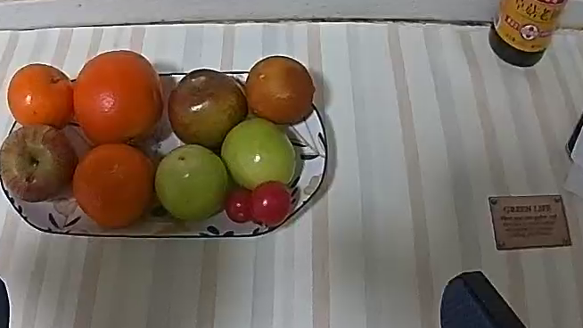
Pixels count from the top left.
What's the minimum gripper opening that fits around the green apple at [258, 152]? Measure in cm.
Roughly 5.4 cm
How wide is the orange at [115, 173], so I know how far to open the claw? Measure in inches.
Roughly 2.4 in
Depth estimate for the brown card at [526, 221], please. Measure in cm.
Roughly 41.0 cm
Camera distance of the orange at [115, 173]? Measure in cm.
Roughly 40.4 cm
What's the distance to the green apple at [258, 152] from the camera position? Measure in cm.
Roughly 40.9 cm
